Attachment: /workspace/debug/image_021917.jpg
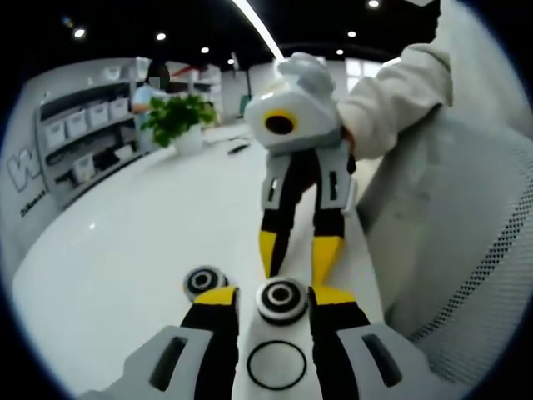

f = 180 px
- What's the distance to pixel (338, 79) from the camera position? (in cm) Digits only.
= 368
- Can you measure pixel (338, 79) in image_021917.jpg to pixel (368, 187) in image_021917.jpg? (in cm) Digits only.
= 512
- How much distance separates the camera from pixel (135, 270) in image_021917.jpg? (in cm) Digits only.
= 17
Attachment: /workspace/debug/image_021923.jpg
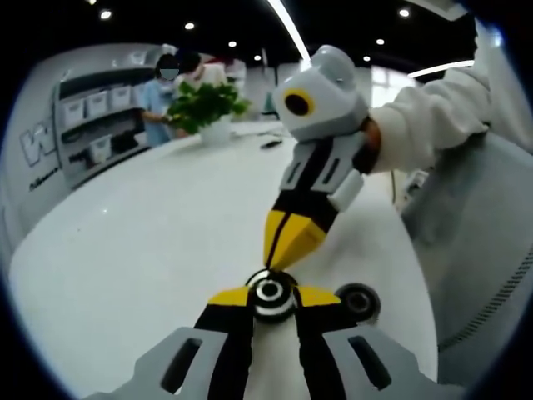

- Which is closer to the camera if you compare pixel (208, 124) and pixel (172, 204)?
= pixel (172, 204)
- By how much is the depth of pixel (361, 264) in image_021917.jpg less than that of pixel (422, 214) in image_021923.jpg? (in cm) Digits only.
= 3
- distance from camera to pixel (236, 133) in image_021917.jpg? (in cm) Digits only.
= 108
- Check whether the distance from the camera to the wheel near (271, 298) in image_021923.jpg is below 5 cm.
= Nope
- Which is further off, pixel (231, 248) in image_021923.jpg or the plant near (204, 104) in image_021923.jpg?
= plant near (204, 104) in image_021923.jpg
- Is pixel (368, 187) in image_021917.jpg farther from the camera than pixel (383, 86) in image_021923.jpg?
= Nope
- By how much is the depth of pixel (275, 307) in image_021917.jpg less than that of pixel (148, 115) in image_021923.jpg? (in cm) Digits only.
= 100
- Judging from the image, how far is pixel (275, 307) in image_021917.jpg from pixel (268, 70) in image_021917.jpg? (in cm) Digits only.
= 544
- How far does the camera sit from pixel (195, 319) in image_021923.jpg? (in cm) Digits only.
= 12
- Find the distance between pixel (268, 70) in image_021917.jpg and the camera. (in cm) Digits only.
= 394
